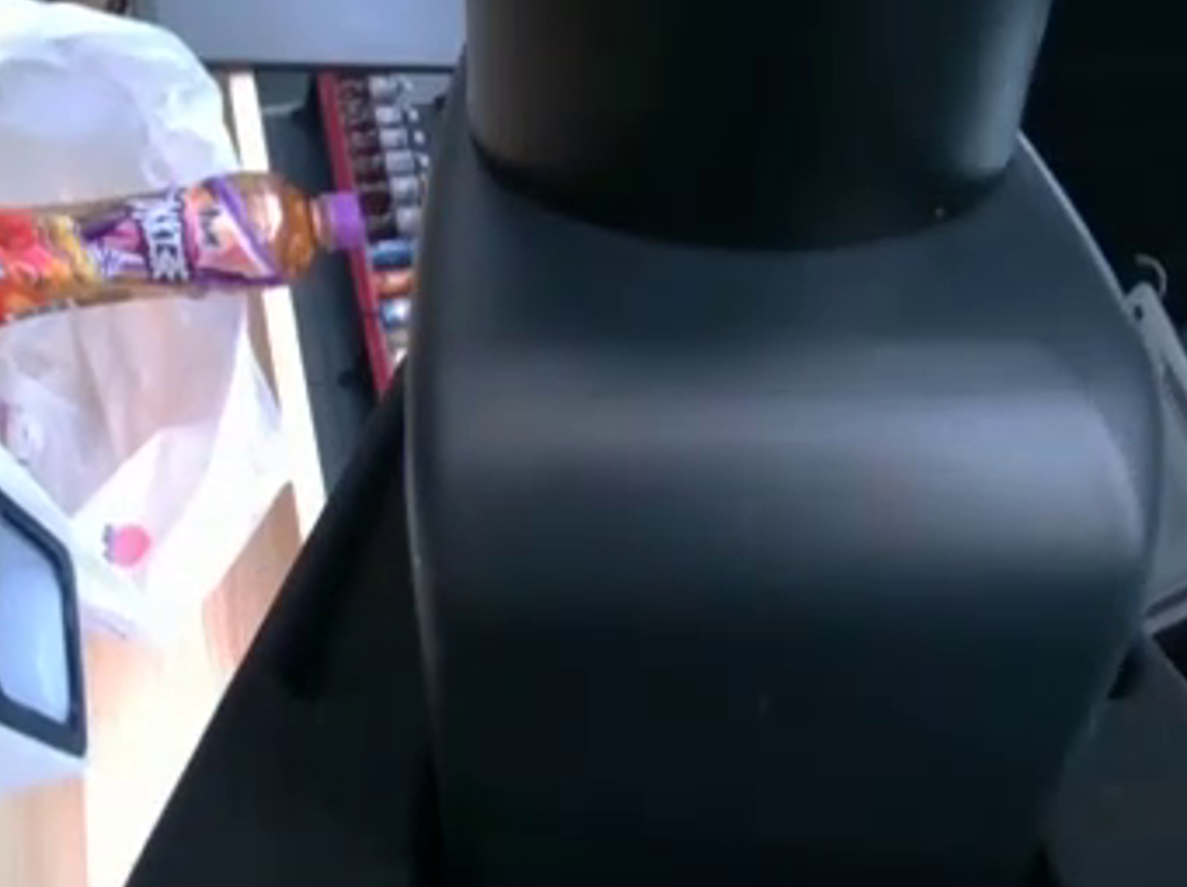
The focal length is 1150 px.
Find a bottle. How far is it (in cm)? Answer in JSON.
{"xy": [228, 231], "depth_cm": 59.2}
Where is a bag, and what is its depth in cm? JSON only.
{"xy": [88, 433], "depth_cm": 71.8}
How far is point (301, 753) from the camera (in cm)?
7.6
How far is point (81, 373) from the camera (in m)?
0.733
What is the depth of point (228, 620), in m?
0.785
